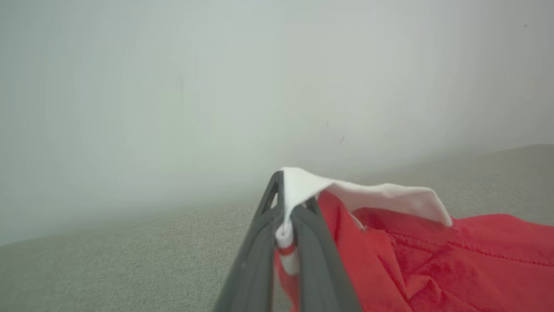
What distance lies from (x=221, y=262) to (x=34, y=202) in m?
0.428

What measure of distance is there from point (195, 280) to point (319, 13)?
388 mm

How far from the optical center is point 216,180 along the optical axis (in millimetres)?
452

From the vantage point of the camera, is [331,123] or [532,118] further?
[532,118]

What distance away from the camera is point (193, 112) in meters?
0.389

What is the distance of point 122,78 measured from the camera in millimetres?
349

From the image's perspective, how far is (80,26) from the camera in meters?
0.313

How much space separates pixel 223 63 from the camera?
366mm

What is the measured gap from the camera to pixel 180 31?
33.8cm

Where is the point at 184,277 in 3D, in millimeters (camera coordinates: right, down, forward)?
(-85, 112, 207)

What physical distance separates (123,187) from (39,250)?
0.185 meters

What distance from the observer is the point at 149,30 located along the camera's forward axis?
33.0 centimetres

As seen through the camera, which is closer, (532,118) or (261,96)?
(261,96)

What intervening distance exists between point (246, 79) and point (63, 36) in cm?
25.0

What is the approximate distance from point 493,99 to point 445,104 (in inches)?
5.13

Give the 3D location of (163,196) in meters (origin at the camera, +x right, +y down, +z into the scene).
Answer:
(-0.218, 0.078, 0.447)

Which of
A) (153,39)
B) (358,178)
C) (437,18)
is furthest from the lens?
(358,178)

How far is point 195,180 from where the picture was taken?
1.458ft

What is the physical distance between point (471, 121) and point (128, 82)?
2.222 feet

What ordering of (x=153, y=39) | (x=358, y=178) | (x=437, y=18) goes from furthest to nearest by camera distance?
(x=358, y=178) > (x=437, y=18) > (x=153, y=39)

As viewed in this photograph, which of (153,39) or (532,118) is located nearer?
(153,39)

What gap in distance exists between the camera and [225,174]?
0.450m

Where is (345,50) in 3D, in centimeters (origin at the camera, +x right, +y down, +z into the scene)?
(11.4, -17.4, 38.9)
